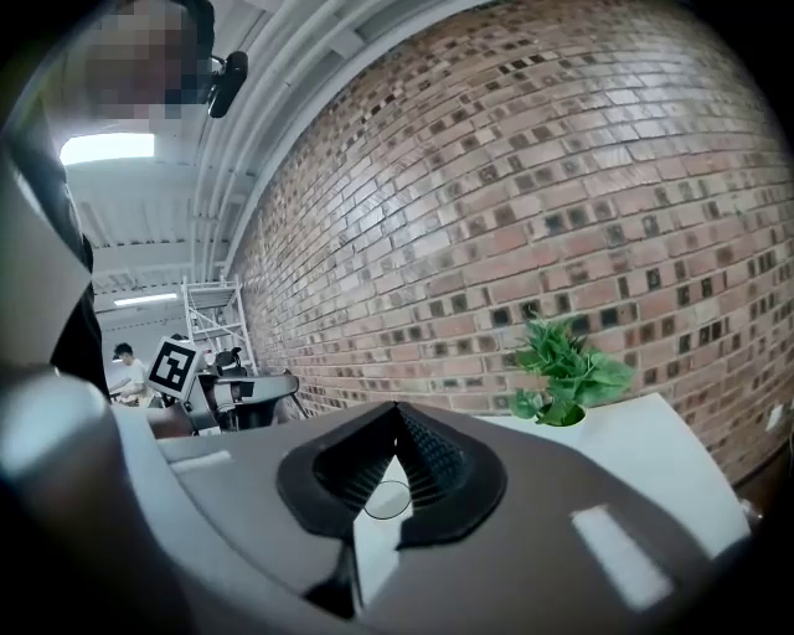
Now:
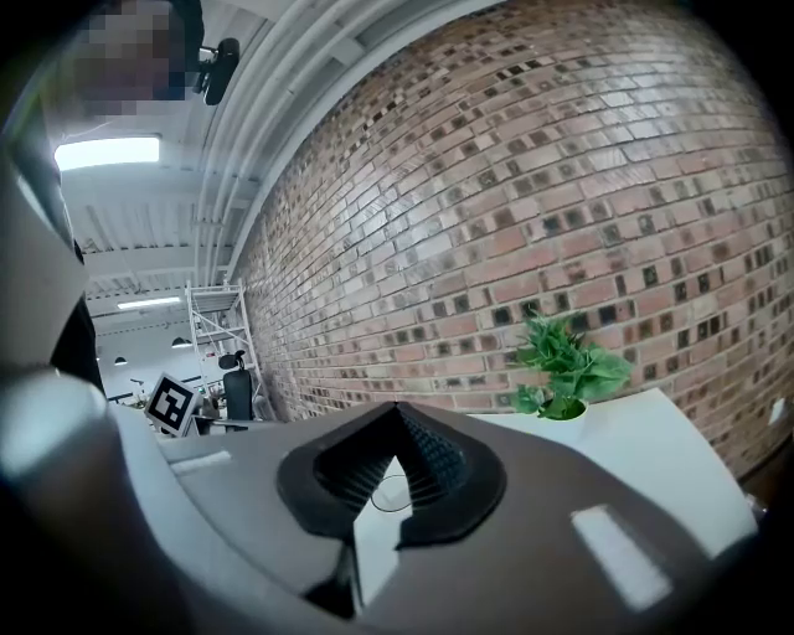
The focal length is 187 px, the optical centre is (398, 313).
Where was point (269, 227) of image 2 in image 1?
[266, 222]
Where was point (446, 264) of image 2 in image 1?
[443, 262]
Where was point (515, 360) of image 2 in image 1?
[513, 362]
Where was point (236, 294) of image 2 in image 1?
[232, 290]
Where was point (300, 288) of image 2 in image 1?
[296, 285]
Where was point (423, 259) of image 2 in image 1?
[421, 257]
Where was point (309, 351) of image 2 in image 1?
[305, 349]
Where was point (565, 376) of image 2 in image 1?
[565, 382]
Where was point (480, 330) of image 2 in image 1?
[478, 331]
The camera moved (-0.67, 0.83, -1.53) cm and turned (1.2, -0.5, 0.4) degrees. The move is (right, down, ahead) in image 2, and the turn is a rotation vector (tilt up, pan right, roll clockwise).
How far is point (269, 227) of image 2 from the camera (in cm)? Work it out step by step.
Match in image 1: (266, 222)
Lens distortion: too large to triangulate
Depth by eye ≈ 118.5 cm
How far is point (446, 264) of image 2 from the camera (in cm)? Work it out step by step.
Match in image 1: (443, 262)
Lens distortion: small
Corrected for the turn = (443, 262) rotated by (-1.2, 0.5, -0.4) degrees = (444, 266)
Disparity in x = 444 - 446 = -2 px, too small to triangulate
Depth by eye ≈ 51.6 cm
